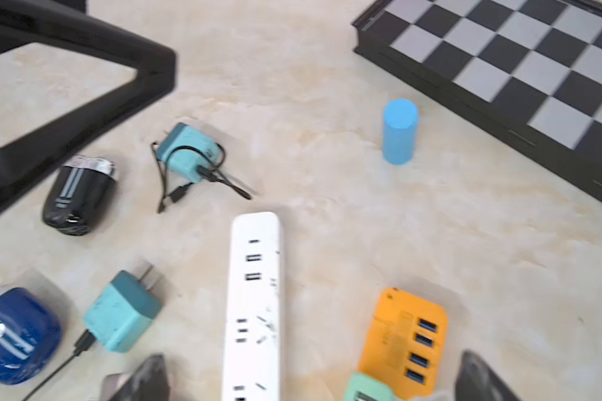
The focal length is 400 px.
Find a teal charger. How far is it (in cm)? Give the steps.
Position in the image: (122, 314)
Endpoints: (103, 289), (147, 327)
Span in the image = √((147 − 103)² + (327 − 289)²) = 58 px
Physical span ≈ 4.5 cm
Distance = focal length × physical span / span in the image = 400 × 4.5 / 58 = 31.0 cm
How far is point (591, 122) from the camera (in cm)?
33.4
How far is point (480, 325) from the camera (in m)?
0.303
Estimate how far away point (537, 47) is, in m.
0.381
